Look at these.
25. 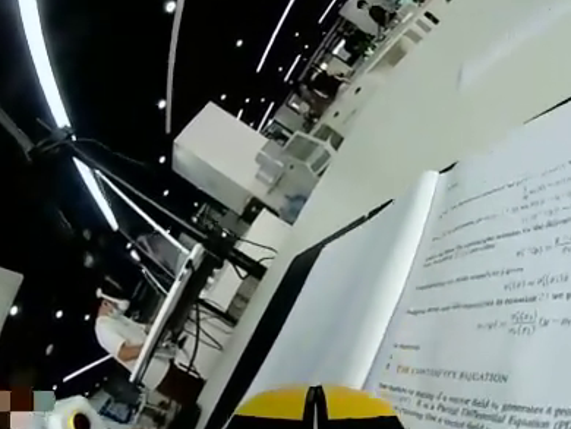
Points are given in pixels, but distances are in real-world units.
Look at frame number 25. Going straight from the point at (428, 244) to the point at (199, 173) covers 184.1 inches.
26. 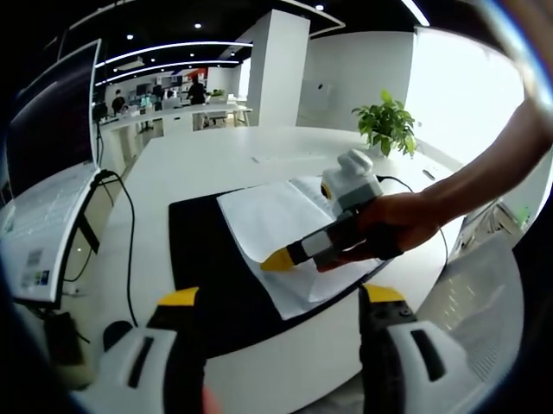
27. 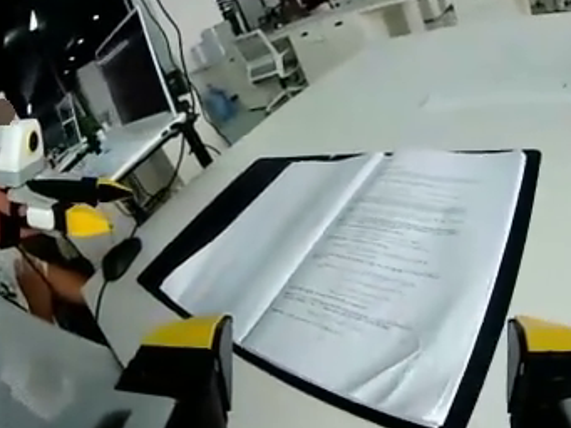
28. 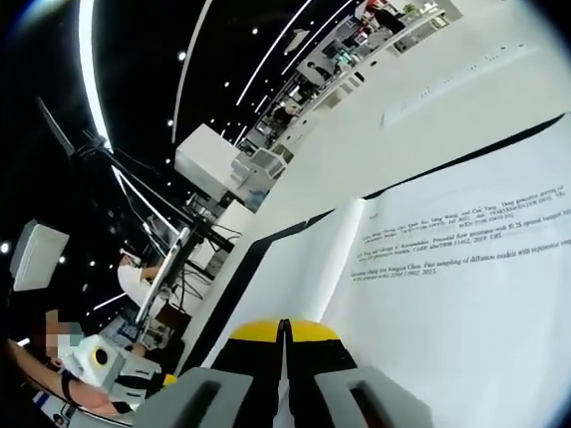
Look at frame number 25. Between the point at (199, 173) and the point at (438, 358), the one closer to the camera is the point at (438, 358).
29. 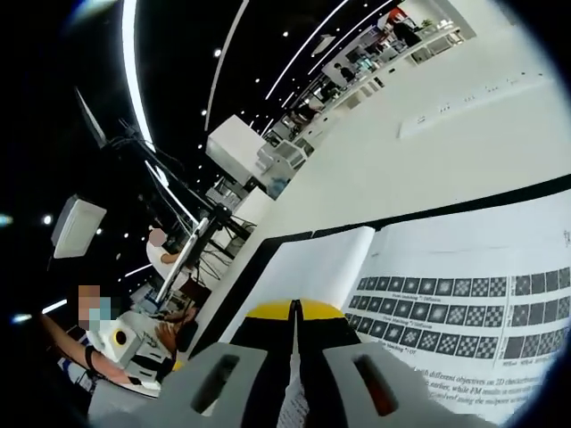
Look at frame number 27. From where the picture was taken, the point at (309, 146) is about 23.8 inches away.
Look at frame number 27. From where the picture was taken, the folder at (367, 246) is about 12.7 inches away.
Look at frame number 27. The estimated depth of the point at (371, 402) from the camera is 8.1 inches.
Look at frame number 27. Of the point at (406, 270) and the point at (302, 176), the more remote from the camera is the point at (302, 176).
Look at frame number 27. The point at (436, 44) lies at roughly 31.8 inches from the camera.
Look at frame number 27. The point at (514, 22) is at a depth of 27.9 inches.
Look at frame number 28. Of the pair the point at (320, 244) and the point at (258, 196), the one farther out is the point at (258, 196).
